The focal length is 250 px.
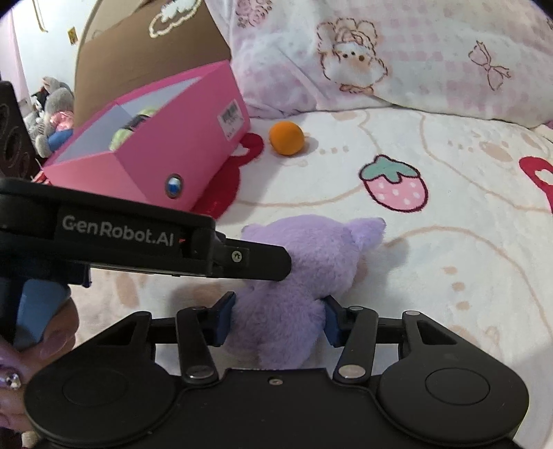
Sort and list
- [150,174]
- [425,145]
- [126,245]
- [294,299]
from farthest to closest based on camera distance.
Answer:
1. [425,145]
2. [150,174]
3. [294,299]
4. [126,245]

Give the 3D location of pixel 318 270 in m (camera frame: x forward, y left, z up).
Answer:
(0.120, -0.020, -0.015)

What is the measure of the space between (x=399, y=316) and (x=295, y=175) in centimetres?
17.6

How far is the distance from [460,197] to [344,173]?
0.120 metres

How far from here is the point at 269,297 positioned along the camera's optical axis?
120mm

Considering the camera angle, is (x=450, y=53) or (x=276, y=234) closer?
(x=276, y=234)

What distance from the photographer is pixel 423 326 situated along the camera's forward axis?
7.8cm

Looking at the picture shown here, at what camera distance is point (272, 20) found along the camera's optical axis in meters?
0.294

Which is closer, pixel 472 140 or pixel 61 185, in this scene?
pixel 472 140

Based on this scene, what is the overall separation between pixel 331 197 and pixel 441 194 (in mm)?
107

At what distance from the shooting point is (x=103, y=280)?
0.749 feet

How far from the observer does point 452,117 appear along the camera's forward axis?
265 millimetres

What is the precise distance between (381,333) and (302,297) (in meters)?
0.044

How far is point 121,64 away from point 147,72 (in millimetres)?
105

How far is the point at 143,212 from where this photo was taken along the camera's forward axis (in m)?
0.067

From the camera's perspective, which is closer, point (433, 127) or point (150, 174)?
point (150, 174)

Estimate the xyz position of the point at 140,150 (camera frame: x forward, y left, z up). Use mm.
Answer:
(196, 119, 79)

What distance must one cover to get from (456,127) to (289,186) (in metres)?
0.243

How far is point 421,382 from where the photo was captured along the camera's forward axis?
1.85 inches

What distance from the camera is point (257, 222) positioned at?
235mm

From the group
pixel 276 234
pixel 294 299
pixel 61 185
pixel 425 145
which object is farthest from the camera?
pixel 61 185

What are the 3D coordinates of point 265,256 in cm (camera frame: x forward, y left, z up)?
(11.7, 0.4, -0.8)

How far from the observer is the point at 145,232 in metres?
0.069
